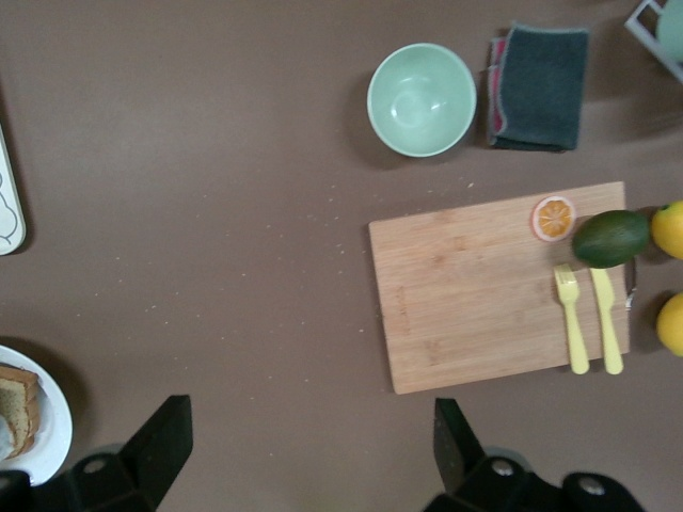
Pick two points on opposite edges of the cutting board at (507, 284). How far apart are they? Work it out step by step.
True size ≈ 23.6 cm
Edges: (494, 202), (522, 372)
Size in pixels = √((522 - 494)² + (372 - 202)²) = 172 px
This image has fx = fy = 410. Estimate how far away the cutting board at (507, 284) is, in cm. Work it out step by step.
Depth = focal length × true size / size in pixels = 410 × 23.6 / 172 = 56.3 cm
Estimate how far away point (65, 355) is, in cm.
54.9
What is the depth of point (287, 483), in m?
0.593
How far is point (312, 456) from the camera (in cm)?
58.6
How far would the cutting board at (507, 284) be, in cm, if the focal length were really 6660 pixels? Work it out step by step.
Depth = focal length × true size / size in pixels = 6660 × 23.6 / 172 = 913.8 cm
